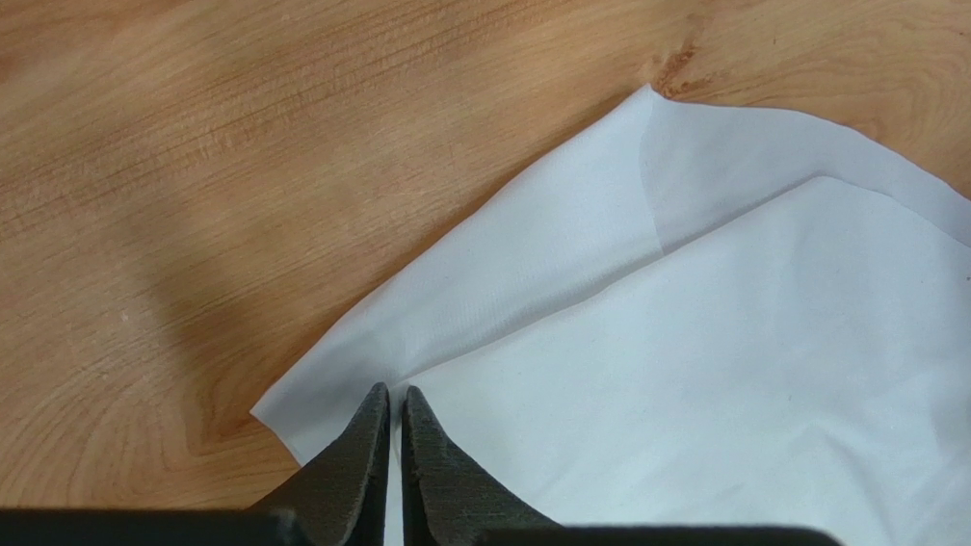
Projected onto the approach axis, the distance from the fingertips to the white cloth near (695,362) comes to 2.2 centimetres.
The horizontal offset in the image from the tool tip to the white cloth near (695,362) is 8.3 centimetres right.
